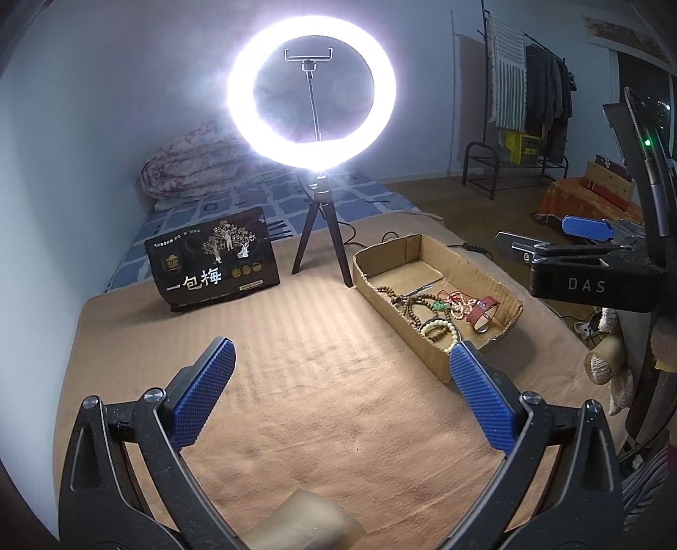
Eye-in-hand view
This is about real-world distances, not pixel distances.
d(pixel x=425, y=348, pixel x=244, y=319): 296 mm
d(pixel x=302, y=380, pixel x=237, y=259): 243 mm
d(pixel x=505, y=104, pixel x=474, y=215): 979 mm
